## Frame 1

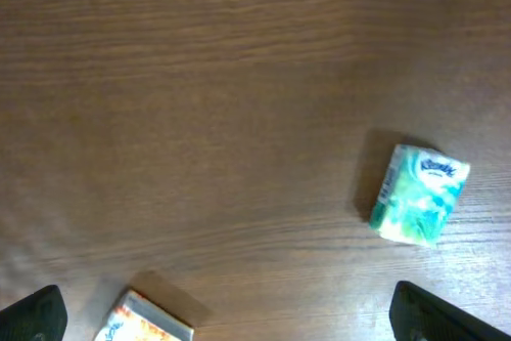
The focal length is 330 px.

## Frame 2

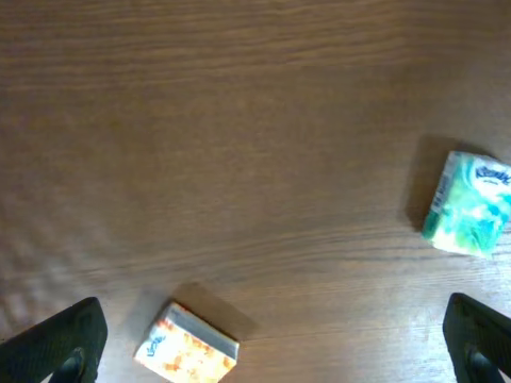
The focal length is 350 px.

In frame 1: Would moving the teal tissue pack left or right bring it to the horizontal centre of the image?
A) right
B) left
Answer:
B
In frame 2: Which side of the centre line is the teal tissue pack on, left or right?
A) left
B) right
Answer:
B
